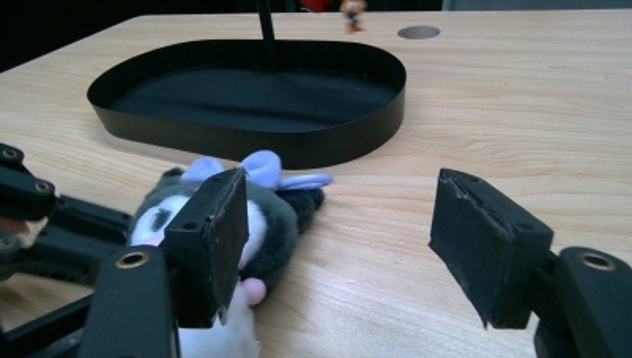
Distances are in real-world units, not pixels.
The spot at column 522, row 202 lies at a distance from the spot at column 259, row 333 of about 6in.
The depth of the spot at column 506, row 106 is 10in.
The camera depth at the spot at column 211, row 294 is 3in.
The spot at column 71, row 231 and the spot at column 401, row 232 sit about 6in from each other.
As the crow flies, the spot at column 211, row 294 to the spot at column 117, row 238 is 5in.
